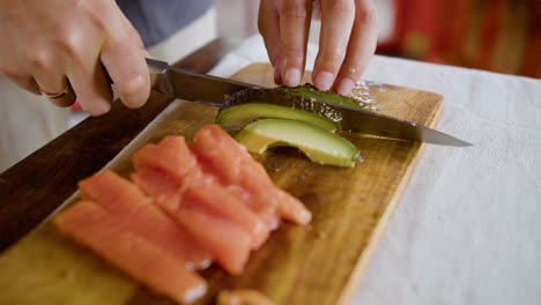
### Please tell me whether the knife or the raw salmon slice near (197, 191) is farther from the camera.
knife

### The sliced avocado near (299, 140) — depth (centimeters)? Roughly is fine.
36

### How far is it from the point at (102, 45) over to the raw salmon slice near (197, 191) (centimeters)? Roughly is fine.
11

